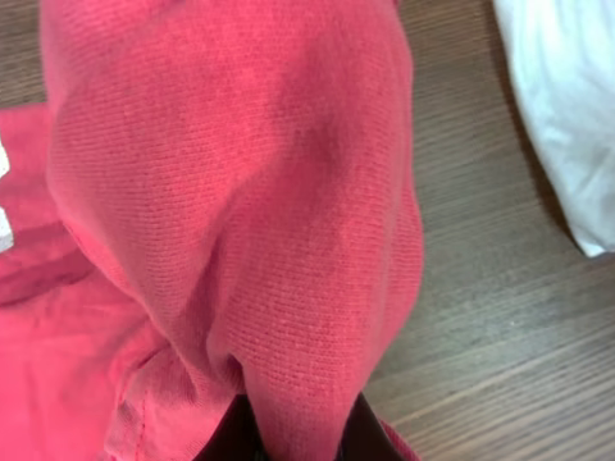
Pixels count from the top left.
Query: Please tell me the depth of the surface at (106, 322) as seen from the camera. Give it in m. Roughly is fine.
Result: 0.19 metres
Query: Camera-wise, the surface at (419, 427) or the surface at (64, 275), which is closer?
Result: the surface at (64, 275)
Query: So how far away from us is the surface at (606, 420) in this picture? Give it in m. Roughly is fine.
Result: 0.25 metres
